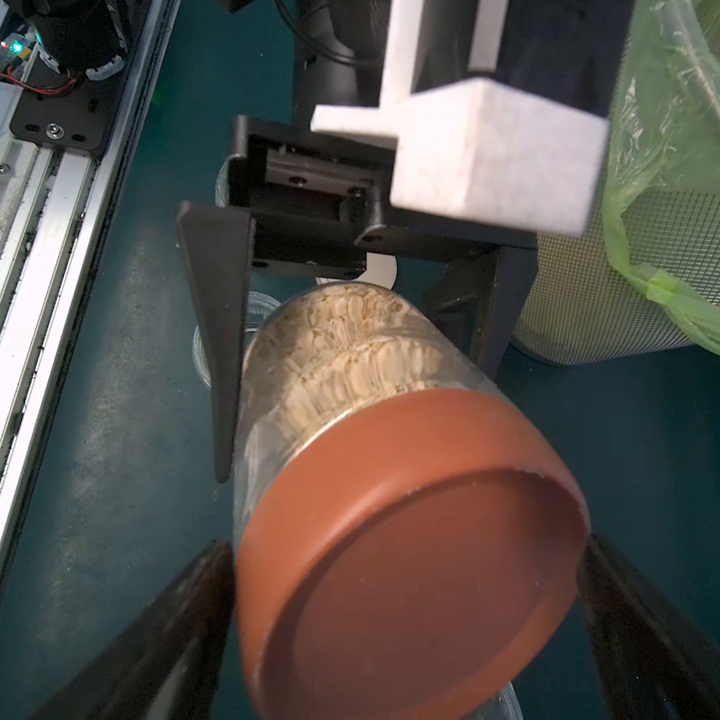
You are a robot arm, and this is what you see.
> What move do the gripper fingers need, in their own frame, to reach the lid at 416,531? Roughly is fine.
0 in right, 1 in up and 0 in back
